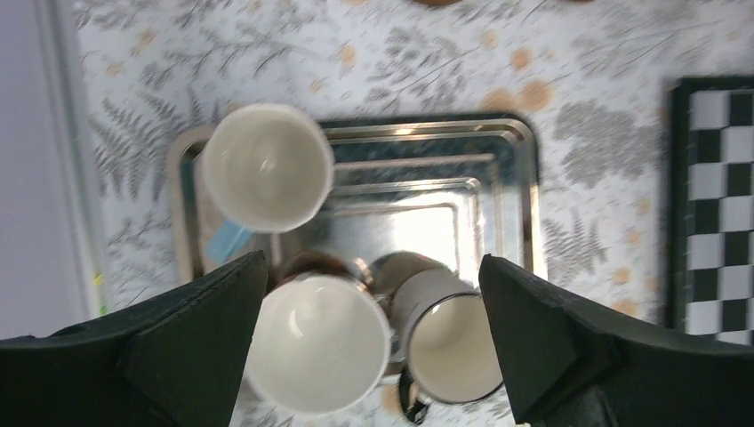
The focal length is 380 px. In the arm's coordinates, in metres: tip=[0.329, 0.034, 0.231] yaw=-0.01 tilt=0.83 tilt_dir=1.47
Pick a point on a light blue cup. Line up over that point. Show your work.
Light blue cup: pixel (268, 159)
Going straight down, the gripper lands at: (352, 227)
Offset right in the picture ≈ -0.078 m
Offset up in the picture ≈ 0.062 m
Picture right, in the arm's axes = (cos(yaw), sin(yaw)) = (cos(-0.01), sin(-0.01)) = (1.000, -0.010)
Picture up, in the arm's axes = (-sin(yaw), cos(yaw)) = (0.010, 1.000)
Move = offset right · picture right + offset up · picture up = -0.078 · (1.000, -0.010) + 0.062 · (0.010, 1.000) = (-0.077, 0.063) m
Target = tip + move = (0.329, 0.034) + (-0.077, 0.063) = (0.252, 0.097) m
Length of the move = √((-0.077)² + 0.063²) = 0.099 m
Lined up before moving (within 0.02 m)? 0.099 ≥ 0.02, so no
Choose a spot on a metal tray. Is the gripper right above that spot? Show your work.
Metal tray: pixel (433, 196)
Going straight down, the gripper lands at: (352, 227)
Offset right in the picture ≈ 0.079 m
Offset up in the picture ≈ 0.030 m
Picture right, in the arm's axes = (cos(yaw), sin(yaw)) = (cos(-0.01), sin(-0.01)) = (1.000, -0.010)
Picture up, in the arm's axes = (-sin(yaw), cos(yaw)) = (0.010, 1.000)
Move = offset right · picture right + offset up · picture up = 0.079 · (1.000, -0.010) + 0.030 · (0.010, 1.000) = (0.079, 0.029) m
Target = tip + move = (0.329, 0.034) + (0.079, 0.029) = (0.408, 0.063) m
Length of the move = √(0.079² + 0.029²) = 0.084 m
Lined up (within 0.02 m)? 0.084 ≥ 0.02, so no
